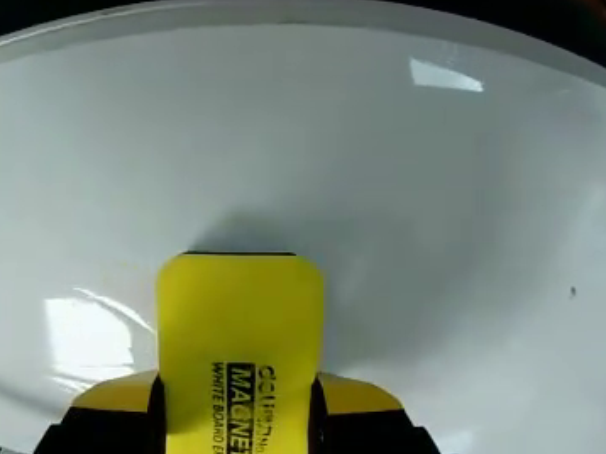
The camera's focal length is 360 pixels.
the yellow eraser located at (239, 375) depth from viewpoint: 9.1cm
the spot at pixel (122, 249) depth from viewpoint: 12.1cm
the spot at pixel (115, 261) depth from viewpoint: 12.0cm
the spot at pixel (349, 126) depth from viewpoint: 13.4cm
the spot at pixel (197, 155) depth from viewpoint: 12.5cm
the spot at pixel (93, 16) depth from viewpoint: 11.7cm
